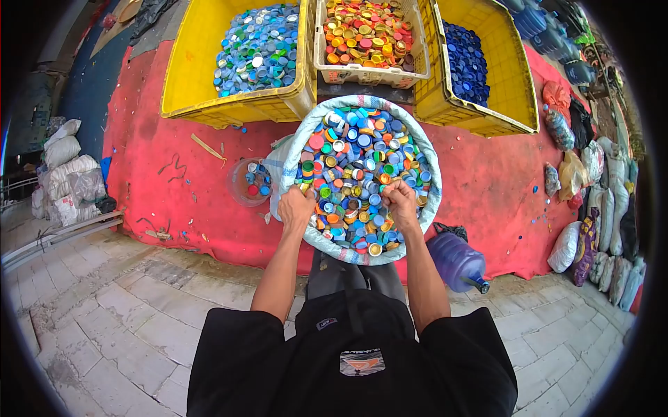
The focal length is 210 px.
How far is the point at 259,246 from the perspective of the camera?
1.327 metres

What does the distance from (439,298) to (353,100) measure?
1.689ft

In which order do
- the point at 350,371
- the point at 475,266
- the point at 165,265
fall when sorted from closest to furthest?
the point at 350,371, the point at 475,266, the point at 165,265

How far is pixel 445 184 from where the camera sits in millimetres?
1219

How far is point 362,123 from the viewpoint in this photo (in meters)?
0.524

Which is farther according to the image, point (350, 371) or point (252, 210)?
point (252, 210)

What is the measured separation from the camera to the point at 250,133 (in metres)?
1.183

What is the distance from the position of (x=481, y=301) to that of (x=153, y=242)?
2377mm

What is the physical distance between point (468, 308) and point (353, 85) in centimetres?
122.3

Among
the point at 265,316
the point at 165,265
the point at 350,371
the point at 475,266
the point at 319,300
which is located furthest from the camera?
the point at 165,265

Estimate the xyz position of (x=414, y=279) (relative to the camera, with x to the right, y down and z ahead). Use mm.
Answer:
(184, 148, 406)

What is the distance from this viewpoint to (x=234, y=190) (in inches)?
43.00

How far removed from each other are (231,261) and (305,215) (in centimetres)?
104.5

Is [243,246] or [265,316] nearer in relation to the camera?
[265,316]

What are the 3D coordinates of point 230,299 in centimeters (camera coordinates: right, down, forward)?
(-48.4, 45.2, 92.7)

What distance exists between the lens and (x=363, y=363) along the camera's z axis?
0.834 ft

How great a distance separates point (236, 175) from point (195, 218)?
528 millimetres

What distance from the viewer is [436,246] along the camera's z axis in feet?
3.688

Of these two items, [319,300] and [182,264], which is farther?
[182,264]

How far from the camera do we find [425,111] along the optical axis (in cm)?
65.1

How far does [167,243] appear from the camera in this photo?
1323 mm

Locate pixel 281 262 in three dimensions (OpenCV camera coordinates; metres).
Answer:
(-0.091, 0.107, 0.417)

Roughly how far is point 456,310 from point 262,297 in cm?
102.2
